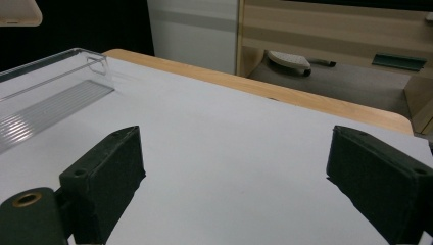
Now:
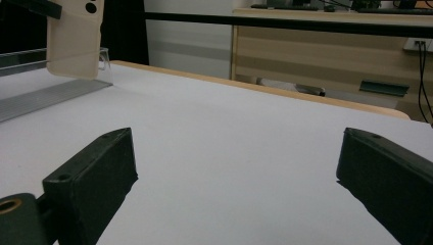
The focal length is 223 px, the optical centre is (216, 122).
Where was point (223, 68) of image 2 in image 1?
[228, 40]
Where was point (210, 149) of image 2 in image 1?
[207, 175]
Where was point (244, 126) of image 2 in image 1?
[241, 143]
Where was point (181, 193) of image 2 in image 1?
[179, 227]
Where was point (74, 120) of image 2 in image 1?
[81, 139]
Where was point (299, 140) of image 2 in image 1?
[292, 162]
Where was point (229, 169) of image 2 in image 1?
[223, 200]
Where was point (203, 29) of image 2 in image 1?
out of view
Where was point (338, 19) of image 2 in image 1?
out of view
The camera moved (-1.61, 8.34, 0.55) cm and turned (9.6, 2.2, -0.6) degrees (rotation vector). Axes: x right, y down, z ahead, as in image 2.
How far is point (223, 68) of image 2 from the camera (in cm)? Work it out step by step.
Match in image 1: (228, 40)
Lens distortion: small
With the camera's turn undone = (228, 40) rotated by (-9.6, -2.2, 0.6) degrees = (220, 80)
Disparity in y = 80 - 68 = 12 px
Pixels from centre = 80 - 122 = -42 px
Depth = (focal length × move down - pixels from centre × move ahead) / disparity = (223 × 8.34 - (-42) × 0.55) / 12 = (1859.82 - (-23.1)) / 12 = 1882.92 / 12 = 156.9 cm
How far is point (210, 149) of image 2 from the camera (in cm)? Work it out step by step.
Match in image 1: (207, 175)
Lens distortion: small
With the camera's turn undone = (207, 175) rotated by (-9.6, -2.2, 0.6) degrees = (197, 217)
Disparity in y = 217 - 149 = 68 px
Pixels from centre = 217 - 122 = 95 px
Depth = (focal length × move down - pixels from centre × move ahead) / disparity = (223 × 8.34 - 95 × 0.55) / 68 = (1859.82 - 52.25) / 68 = 1807.57 / 68 = 26.6 cm
